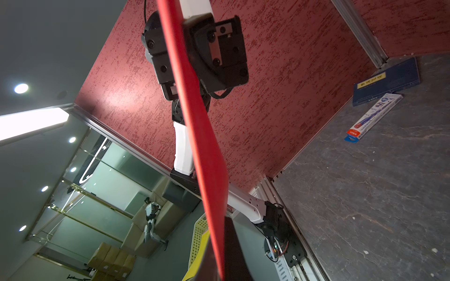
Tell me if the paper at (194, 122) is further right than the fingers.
no

